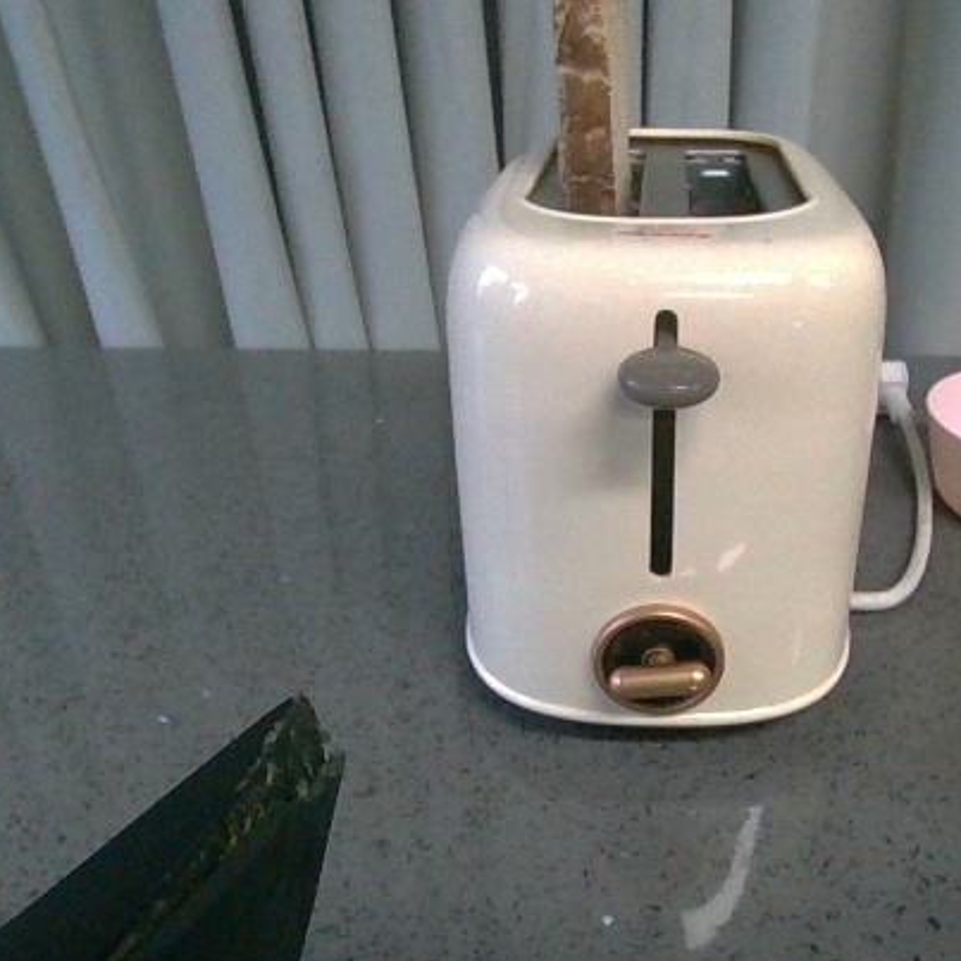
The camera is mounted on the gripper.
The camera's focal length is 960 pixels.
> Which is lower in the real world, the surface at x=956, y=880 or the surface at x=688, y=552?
It's the surface at x=956, y=880.
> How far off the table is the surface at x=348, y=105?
It's 6.2 inches up.
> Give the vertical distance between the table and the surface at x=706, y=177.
It's 5.9 inches up.
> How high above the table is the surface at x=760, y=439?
It's 4.5 inches up.
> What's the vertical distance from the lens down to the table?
The camera is at 8.9 inches.
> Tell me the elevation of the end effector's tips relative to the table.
The drop is 6.2 inches.
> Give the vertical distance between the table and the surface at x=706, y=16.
Its height is 8.1 inches.
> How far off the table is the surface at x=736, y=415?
Its height is 4.8 inches.
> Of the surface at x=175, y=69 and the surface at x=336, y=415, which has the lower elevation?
The surface at x=336, y=415 is lower.
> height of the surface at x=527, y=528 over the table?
It's 3.4 inches up.
